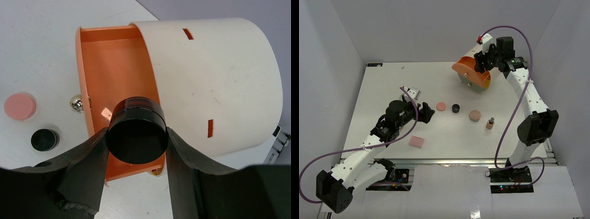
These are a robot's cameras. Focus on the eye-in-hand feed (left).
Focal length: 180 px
Q: The little black jar @ column 136, row 137 and the cream cylinder @ column 213, row 77: which of them is farther from the lens?
A: cream cylinder
Q: What's the 3D distance the cream cylinder @ column 213, row 77 to the little black jar @ column 136, row 137 (inches)? Roughly is fine. Leave out the unit.
A: 5
Q: Does the little black jar @ column 136, row 137 measure less than 0.8 in from side to side?
A: no
